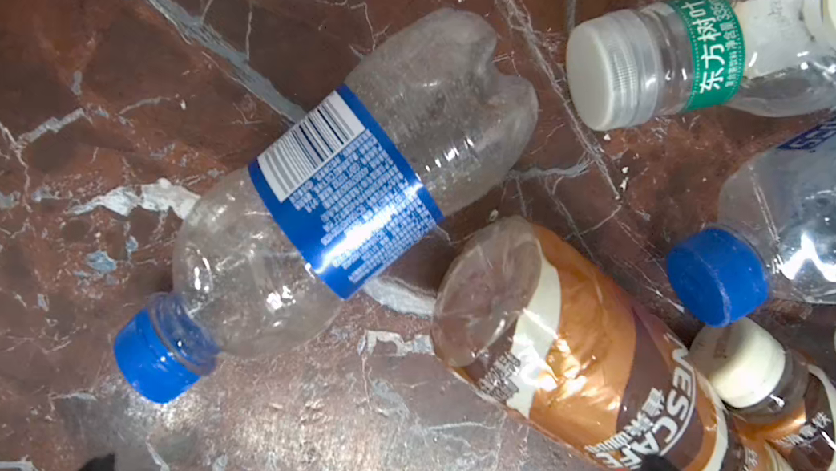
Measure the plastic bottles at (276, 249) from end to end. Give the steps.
True span ≈ 14.9 cm
Opposite edges: (127, 377), (494, 66)
Span in pixels = √((494 − 127)² + (377 − 66)²) = 481 px
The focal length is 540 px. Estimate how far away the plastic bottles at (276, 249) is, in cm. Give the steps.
Distance from the camera = focal length × true span ÷ span in pixels = 540 × 14.9 ÷ 481 = 16.7 cm
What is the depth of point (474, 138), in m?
0.166
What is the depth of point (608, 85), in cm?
19.2
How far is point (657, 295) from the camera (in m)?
0.238
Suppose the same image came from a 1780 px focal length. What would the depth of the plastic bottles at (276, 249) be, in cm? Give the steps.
Distance from the camera = focal length × true span ÷ span in pixels = 1780 × 14.9 ÷ 481 = 55.1 cm
